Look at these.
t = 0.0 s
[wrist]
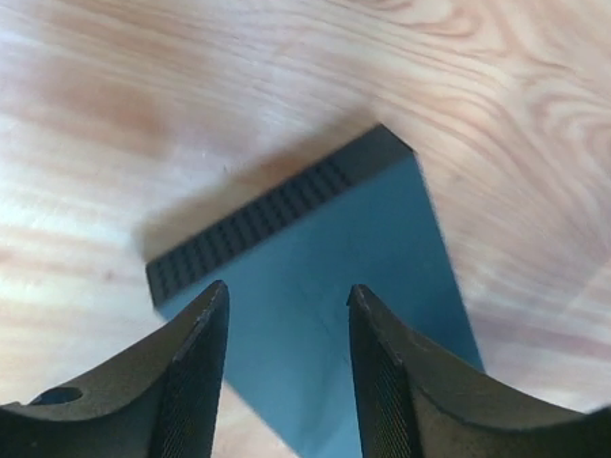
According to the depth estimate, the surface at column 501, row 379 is 0.327 m from the camera.
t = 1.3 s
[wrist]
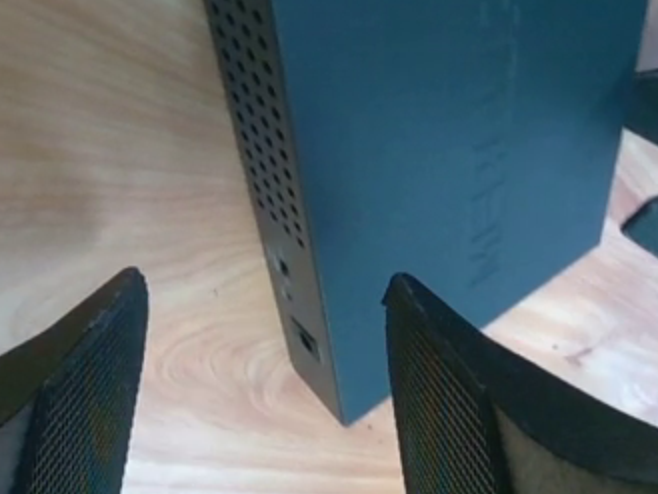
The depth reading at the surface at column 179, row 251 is 0.170 m.
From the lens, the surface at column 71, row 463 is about 0.095 m away.
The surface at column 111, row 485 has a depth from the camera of 0.120 m.
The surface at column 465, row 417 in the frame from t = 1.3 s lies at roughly 0.096 m from the camera.
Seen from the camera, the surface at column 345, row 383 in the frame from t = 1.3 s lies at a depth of 0.197 m.
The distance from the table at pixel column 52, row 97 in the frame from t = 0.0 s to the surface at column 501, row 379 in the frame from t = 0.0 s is 0.293 m.
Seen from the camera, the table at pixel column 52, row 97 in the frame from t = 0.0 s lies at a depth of 0.146 m.
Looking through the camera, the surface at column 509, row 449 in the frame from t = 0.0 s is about 0.044 m away.
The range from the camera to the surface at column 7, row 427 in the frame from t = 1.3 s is 0.078 m.
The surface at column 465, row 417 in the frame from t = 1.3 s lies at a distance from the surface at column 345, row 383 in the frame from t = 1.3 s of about 0.104 m.
